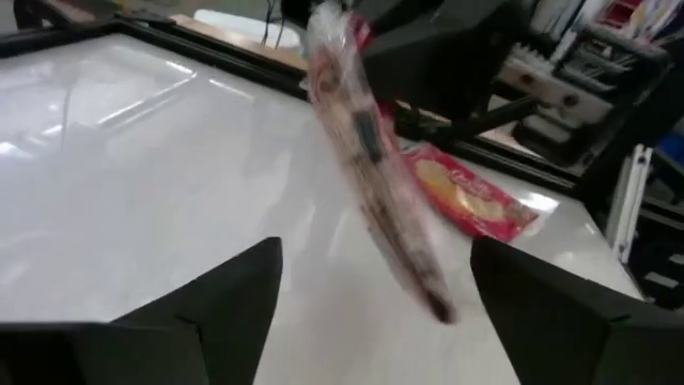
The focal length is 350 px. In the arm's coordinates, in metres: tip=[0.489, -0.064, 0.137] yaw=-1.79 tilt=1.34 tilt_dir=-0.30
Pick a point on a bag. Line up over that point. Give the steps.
Bag: at (368, 160)
Where the gripper would land: (376, 256)
Offset right in the image: about -0.010 m
Offset up in the image: about 0.013 m
Image right, in the arm's axes = (cos(yaw), sin(yaw)) = (cos(-1.79), sin(-1.79)) = (-0.217, -0.976)
Image up, in the arm's axes = (-sin(yaw), cos(yaw)) = (0.976, -0.217)
Move = offset right * image right + offset up * image up = -0.010 * (-0.217, -0.976) + 0.013 * (0.976, -0.217) = (0.015, 0.007) m
Goal = tip + move = (0.489, -0.064) + (0.015, 0.007) = (0.504, -0.057) m
Distance to move = sqrt(0.015^2 + 0.007^2) = 0.017 m
Lined up already (within 0.02 m)? 0.017 < 0.02, so yes
